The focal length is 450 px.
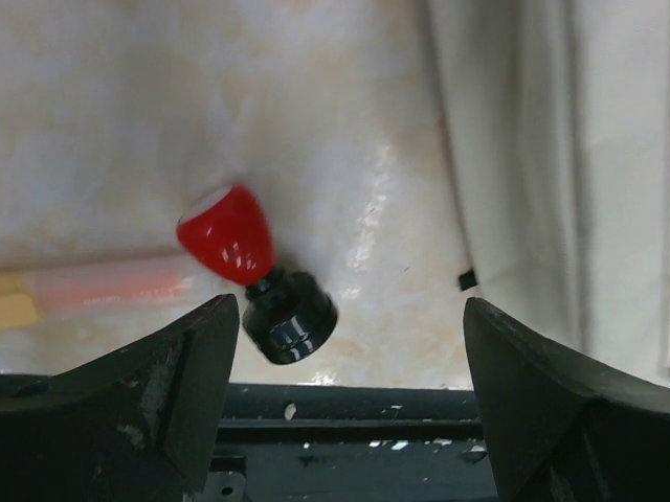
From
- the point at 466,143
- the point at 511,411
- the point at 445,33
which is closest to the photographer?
the point at 511,411

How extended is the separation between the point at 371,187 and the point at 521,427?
141 millimetres

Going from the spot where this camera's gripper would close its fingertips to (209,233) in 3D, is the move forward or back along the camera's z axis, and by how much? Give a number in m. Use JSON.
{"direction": "forward", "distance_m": 0.026}

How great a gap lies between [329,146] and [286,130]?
0.068 feet

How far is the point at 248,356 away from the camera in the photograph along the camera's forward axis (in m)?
0.24

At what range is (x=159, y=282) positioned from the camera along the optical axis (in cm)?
20.1

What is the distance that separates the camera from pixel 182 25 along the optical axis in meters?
0.17

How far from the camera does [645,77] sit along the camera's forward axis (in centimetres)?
12.6

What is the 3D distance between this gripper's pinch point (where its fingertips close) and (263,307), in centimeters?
5.9

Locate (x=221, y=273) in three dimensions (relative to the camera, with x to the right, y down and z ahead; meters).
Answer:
(-0.046, 0.009, 0.185)

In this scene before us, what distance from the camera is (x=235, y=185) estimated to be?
0.20 meters

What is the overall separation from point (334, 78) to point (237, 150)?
0.169ft

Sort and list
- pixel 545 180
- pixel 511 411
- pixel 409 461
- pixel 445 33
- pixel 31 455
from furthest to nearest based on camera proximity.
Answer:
pixel 409 461
pixel 445 33
pixel 545 180
pixel 511 411
pixel 31 455

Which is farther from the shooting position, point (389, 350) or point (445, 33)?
point (389, 350)

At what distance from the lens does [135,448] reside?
0.267ft

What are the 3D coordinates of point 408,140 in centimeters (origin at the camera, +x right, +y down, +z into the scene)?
(3.5, -5.2, 21.3)

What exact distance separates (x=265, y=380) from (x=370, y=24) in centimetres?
18.2

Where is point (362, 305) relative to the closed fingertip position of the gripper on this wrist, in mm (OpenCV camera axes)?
(11, 10, 94)

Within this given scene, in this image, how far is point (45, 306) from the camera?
186 millimetres

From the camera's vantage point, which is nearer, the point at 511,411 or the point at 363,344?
the point at 511,411

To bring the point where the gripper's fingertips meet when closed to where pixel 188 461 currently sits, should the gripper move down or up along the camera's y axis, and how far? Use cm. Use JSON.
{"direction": "down", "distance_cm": 3.0}

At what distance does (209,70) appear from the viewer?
0.18 m

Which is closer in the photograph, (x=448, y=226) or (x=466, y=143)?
(x=466, y=143)

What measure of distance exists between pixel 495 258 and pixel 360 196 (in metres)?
0.08

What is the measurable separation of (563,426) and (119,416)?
76mm

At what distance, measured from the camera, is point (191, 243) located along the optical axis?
6.98 inches

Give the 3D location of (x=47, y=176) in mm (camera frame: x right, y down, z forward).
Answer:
(-114, -30, 181)
